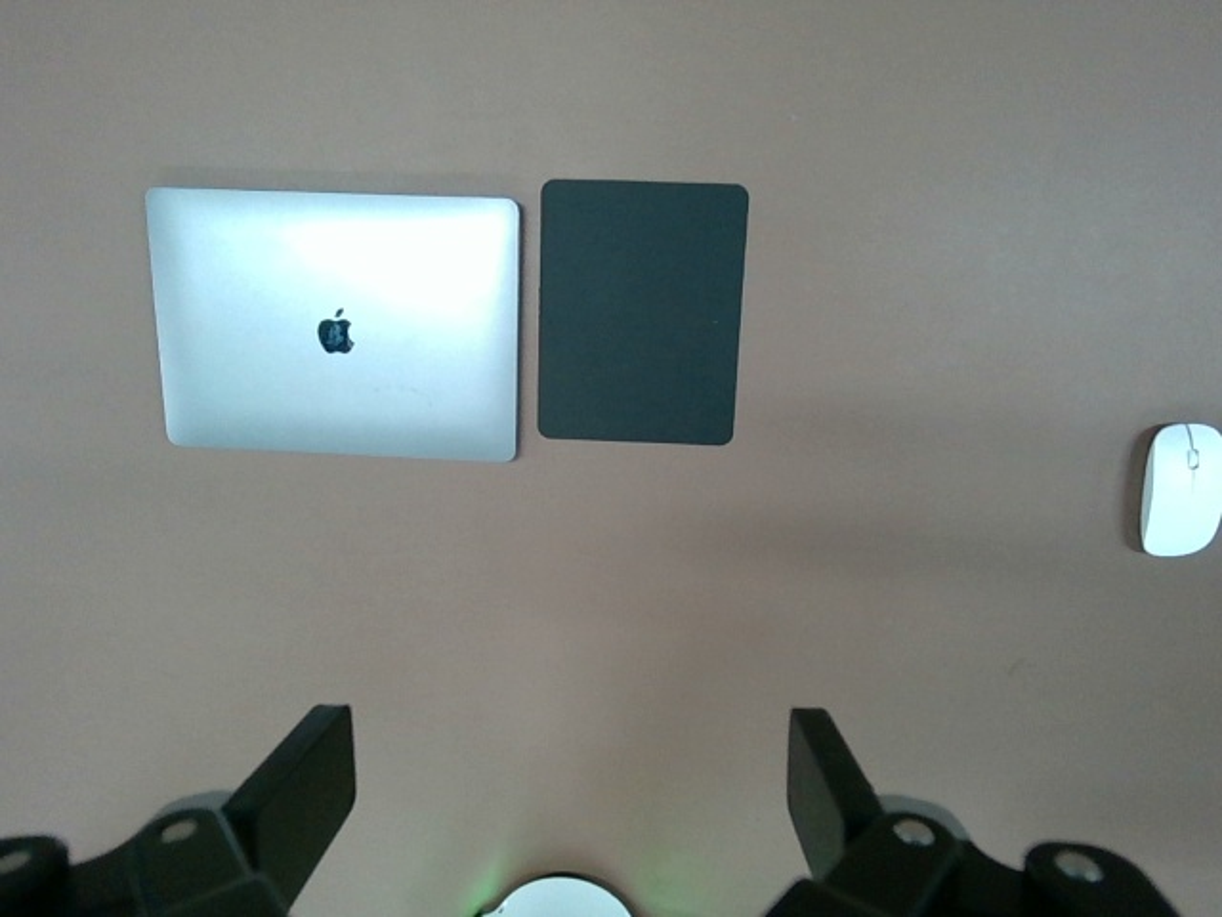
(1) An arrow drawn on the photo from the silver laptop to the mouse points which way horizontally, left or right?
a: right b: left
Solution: a
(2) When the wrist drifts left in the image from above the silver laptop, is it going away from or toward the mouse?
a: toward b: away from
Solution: b
